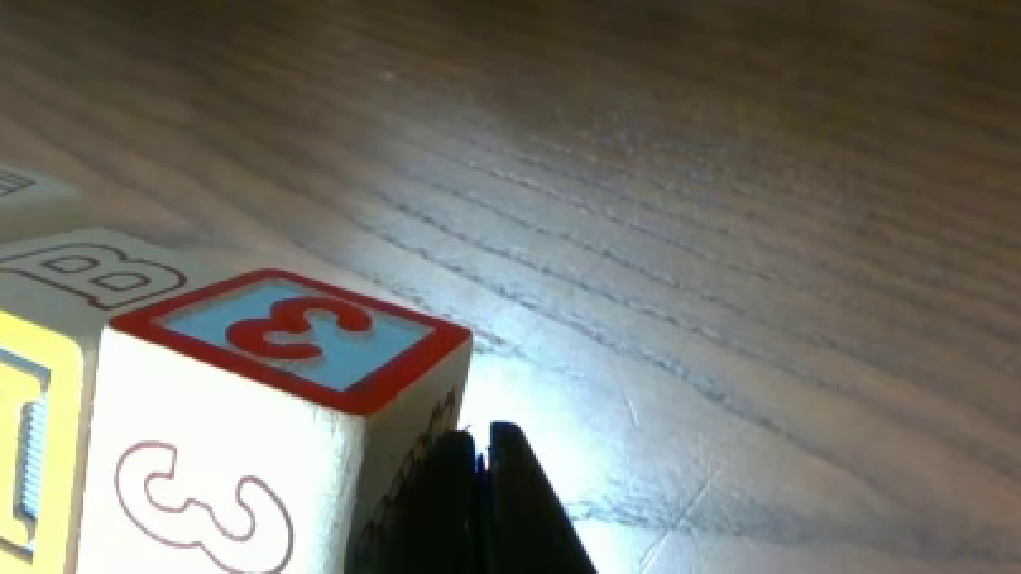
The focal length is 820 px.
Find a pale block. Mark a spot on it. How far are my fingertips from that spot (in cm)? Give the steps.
Where the fingertips would meet: at (458, 497), depth ≈ 9.5 cm
Pale block: at (279, 385), depth ≈ 8.1 cm
Forward = object depth − fingertip depth = 8.1 − 9.5 = -1.4 cm
Right of the fingertips ≈ -1.8 cm
Down from the fingertips ≈ -1.6 cm
Total distance = √(forward² + right² + down²) = √((-1.4)² + (-1.8)² + (-1.6)²) = 2.8 cm
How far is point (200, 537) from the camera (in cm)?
8.2
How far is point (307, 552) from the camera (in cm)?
7.9
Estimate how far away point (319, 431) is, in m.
0.078
